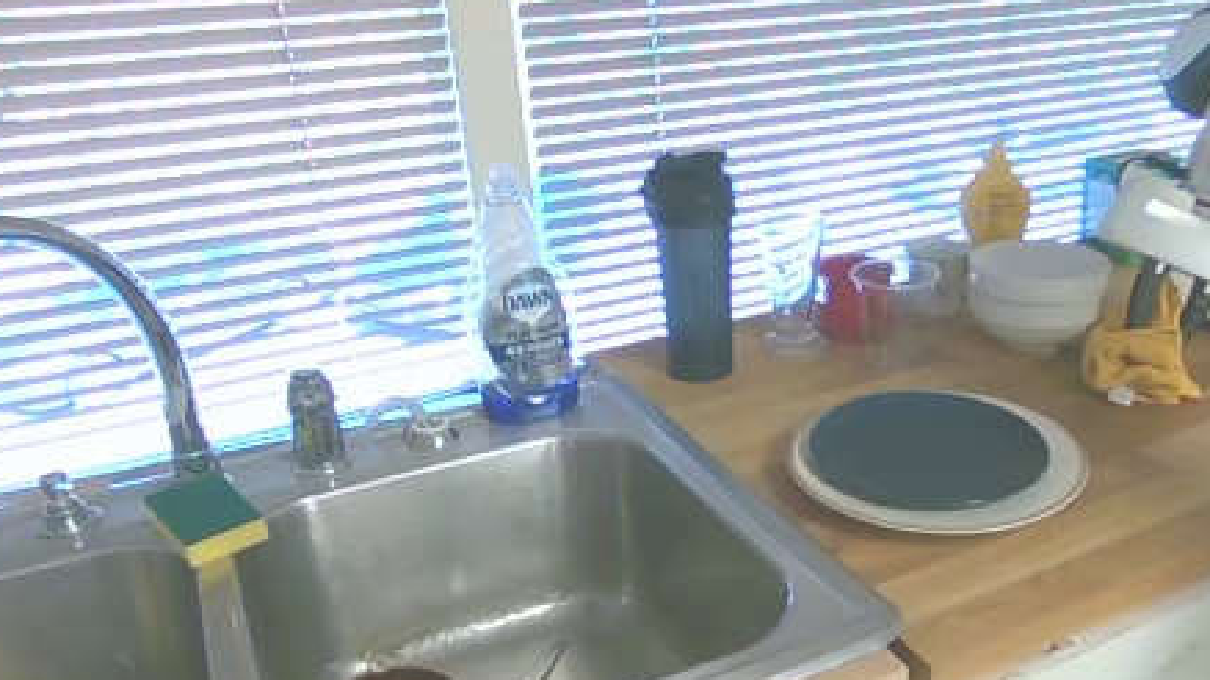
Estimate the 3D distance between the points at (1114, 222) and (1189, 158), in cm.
10.0
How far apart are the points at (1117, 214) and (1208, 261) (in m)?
0.107
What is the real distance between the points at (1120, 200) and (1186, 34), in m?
0.171
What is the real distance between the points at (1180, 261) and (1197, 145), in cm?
11.6
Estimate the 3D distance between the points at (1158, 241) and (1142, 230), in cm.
2.1
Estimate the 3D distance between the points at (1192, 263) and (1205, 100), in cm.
18.2
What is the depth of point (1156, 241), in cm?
111.1
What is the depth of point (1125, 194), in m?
1.103
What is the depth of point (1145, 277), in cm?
112.4
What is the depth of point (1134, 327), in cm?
113.1
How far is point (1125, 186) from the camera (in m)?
1.107
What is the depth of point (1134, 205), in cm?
110.5
